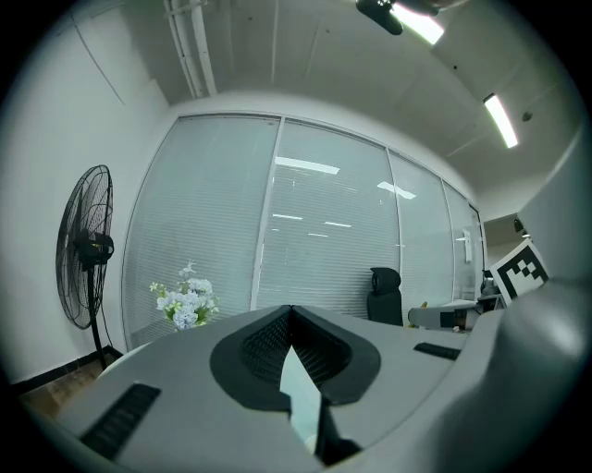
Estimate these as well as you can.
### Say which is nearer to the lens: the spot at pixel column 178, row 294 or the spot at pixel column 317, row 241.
The spot at pixel column 178, row 294.

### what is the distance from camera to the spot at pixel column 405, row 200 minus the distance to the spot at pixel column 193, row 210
~30.8 cm.

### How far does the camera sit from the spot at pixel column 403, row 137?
~134.5 cm.

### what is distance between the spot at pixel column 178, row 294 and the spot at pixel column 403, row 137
~249.0 cm.

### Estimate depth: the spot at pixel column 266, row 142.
~99.1 cm.

